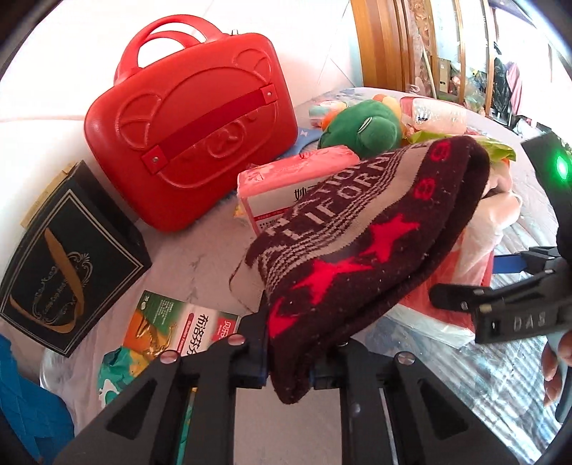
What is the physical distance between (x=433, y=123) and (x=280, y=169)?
234mm

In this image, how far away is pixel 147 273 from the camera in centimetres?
27.4

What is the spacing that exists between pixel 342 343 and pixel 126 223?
0.344 metres

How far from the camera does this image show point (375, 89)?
1.851 ft

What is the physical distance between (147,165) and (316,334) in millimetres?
248

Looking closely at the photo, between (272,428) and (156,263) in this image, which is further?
(156,263)

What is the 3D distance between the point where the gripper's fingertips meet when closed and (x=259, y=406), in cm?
11.3

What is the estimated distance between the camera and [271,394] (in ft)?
0.517

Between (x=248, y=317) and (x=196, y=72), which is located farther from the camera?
(x=196, y=72)

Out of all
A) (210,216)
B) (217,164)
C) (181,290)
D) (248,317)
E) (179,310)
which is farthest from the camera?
(210,216)

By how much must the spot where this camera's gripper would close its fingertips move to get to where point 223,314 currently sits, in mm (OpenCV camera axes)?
(-59, 34, 65)

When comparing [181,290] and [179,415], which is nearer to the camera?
[179,415]

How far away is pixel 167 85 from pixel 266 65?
0.147 metres

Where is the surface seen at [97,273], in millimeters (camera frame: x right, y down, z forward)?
(-256, 43, 216)

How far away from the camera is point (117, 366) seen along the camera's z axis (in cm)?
15.3

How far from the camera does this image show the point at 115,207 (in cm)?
26.2

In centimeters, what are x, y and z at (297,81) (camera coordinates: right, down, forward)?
(3.4, -46.3, 51.0)

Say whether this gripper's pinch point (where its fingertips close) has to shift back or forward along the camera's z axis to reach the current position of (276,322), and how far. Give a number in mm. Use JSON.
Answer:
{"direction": "back", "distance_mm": 46}

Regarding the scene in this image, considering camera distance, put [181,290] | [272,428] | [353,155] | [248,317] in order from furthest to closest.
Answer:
1. [181,290]
2. [353,155]
3. [272,428]
4. [248,317]

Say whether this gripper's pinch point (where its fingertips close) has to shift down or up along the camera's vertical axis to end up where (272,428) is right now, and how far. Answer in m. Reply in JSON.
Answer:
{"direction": "down", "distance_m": 0.124}

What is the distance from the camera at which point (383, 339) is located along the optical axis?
0.166m

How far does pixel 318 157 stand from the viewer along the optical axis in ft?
0.639

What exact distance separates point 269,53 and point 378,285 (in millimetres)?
336

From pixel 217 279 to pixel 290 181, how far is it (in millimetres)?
140

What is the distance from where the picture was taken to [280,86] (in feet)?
0.907

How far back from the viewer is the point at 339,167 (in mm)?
182

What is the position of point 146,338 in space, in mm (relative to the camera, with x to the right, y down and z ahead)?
(-154, 106, 191)
